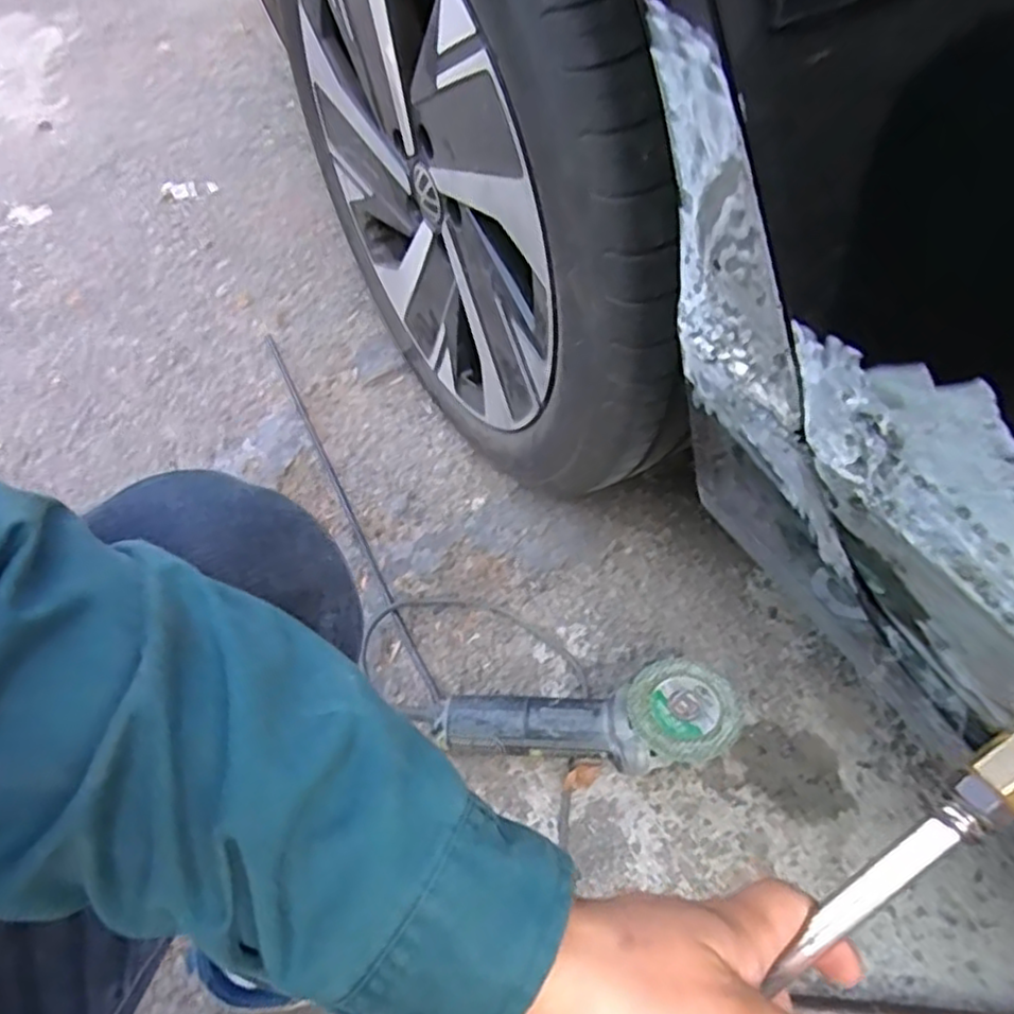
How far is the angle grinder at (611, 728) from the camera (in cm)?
69.2
